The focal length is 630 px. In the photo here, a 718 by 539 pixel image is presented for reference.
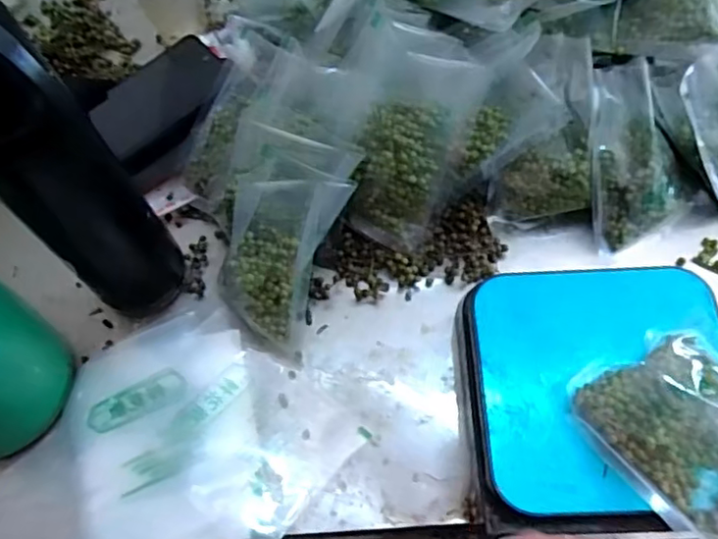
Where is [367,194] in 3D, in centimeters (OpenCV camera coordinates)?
(0.6, -5.0, 43.5)

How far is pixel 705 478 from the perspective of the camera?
0.329 metres

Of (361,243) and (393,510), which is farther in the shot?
(361,243)

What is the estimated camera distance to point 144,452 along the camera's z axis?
0.399 metres

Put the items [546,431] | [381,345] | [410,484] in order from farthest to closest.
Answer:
[381,345] → [410,484] → [546,431]

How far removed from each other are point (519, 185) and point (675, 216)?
12.9 centimetres

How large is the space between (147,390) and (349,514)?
159 mm

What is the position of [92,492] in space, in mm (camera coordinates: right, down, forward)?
(-171, 144, 391)

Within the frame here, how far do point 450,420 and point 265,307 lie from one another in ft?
0.470

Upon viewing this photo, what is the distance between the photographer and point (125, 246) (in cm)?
41.6

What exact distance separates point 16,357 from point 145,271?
101 millimetres

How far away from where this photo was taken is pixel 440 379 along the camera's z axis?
1.376 feet

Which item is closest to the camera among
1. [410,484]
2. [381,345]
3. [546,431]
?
[546,431]

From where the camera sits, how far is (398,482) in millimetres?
393

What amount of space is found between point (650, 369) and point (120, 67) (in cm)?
51.1

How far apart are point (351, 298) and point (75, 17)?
0.398m

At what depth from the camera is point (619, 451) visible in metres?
0.331

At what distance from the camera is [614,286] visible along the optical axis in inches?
15.34

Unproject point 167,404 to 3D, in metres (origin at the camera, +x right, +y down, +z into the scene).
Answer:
(-0.128, 0.091, 0.411)

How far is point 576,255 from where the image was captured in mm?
465

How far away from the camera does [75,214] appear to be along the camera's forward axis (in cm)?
36.5

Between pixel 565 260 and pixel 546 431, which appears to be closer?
pixel 546 431
